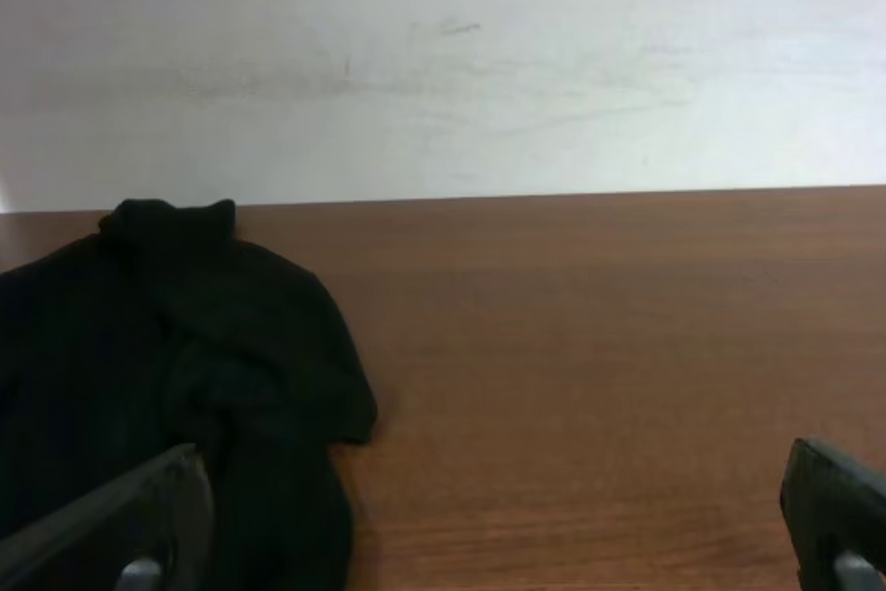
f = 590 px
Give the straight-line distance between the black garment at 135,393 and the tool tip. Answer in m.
0.329m

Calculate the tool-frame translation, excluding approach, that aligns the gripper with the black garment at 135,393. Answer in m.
0.213m to the left and 0.147m down

